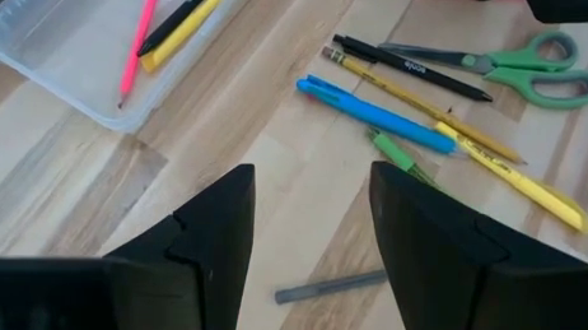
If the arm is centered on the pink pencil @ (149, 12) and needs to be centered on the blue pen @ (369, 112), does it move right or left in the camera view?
right

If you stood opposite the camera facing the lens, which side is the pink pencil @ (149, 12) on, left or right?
right

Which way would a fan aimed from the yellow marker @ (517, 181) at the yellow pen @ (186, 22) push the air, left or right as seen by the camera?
left

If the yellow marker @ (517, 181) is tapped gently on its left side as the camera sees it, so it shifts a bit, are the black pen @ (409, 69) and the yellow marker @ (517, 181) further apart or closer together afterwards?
further apart

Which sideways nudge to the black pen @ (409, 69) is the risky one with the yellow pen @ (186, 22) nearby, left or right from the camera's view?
left

